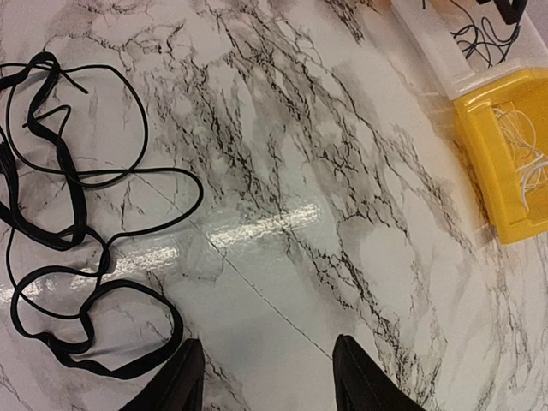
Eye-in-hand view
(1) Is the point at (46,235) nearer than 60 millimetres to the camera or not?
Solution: No
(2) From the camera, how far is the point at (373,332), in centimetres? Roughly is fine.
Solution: 17 centimetres
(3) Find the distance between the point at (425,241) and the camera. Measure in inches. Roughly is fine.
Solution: 7 inches
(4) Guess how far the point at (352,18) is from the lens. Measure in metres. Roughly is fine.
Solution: 0.21 metres
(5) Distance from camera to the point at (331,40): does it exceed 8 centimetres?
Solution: Yes
